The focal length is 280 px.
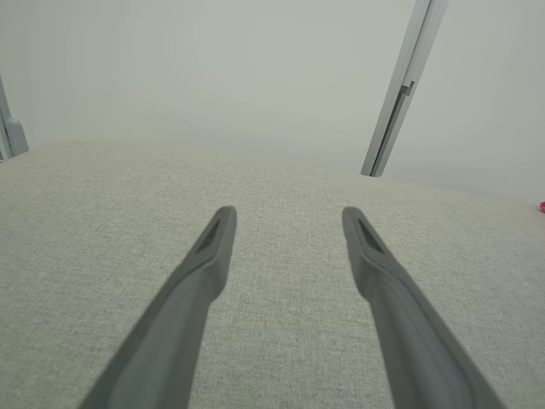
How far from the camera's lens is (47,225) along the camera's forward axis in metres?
0.270

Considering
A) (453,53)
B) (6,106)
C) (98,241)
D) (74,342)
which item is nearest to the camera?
(74,342)

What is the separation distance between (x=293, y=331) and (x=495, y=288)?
214 mm

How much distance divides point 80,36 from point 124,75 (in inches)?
4.95

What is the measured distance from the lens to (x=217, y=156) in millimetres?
476

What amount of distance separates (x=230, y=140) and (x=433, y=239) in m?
0.593

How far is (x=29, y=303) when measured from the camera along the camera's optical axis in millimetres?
204

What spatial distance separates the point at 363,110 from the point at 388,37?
172mm

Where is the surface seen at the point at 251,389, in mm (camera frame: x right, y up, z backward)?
(-12, -113, -173)

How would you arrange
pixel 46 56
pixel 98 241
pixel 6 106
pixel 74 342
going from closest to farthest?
pixel 74 342, pixel 98 241, pixel 46 56, pixel 6 106

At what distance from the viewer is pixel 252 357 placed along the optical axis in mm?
188

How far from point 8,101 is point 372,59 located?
983 millimetres

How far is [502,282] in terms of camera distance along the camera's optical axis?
0.265 m

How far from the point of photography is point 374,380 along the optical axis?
18.3cm

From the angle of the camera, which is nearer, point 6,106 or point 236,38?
point 236,38

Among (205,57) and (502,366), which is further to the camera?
(205,57)

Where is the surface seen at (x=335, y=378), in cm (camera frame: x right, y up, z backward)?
(4.2, -11.5, -18.3)

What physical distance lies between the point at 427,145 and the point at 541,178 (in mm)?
375

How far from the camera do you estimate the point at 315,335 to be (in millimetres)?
204

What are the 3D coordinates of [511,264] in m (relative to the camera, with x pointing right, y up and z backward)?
(0.272, -0.070, -0.290)

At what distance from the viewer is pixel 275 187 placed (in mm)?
381

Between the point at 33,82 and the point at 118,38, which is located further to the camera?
the point at 33,82

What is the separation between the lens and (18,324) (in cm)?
19.1
